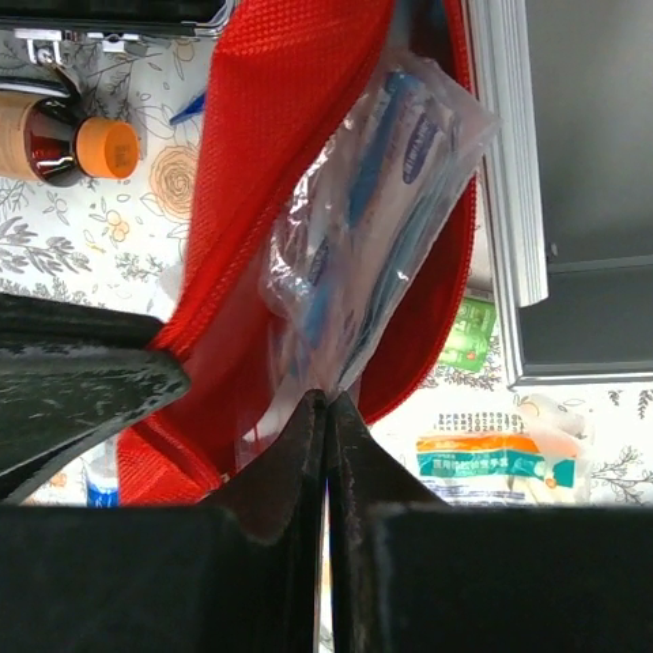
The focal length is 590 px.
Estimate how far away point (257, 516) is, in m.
0.07
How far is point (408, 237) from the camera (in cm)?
12.3
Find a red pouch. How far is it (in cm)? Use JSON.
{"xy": [298, 46], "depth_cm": 11.1}
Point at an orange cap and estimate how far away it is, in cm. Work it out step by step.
Location: (106, 146)
Edge pixels: (77, 145), (138, 150)
Apparent size = √((138 − 77)² + (150 − 145)²) = 61 px
Real size ≈ 3.0 cm
Distance = focal length × real size ÷ apparent size = 590 × 3.0 ÷ 61 = 29.0 cm
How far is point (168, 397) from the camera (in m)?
0.12
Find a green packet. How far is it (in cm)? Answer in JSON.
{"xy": [467, 343], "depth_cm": 27.1}
